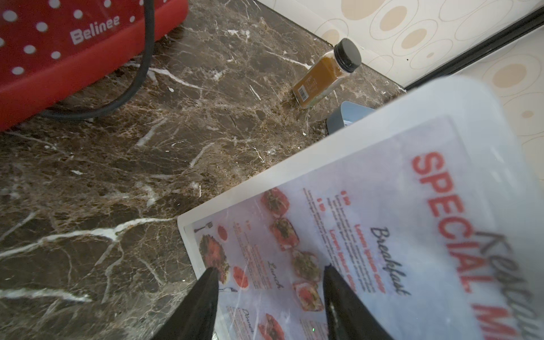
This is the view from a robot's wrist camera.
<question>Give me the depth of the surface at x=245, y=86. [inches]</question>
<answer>approximately 11.3 in</answer>
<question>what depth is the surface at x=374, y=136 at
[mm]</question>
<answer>approximately 75 mm</answer>
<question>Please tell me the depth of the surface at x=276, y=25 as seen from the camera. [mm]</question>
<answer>approximately 369 mm</answer>
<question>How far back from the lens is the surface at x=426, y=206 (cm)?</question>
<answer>approximately 6.9 cm</answer>
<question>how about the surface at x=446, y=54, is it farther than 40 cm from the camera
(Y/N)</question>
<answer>Y</answer>
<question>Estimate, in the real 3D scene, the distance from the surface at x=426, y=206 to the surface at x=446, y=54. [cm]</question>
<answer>approximately 79.7 cm</answer>
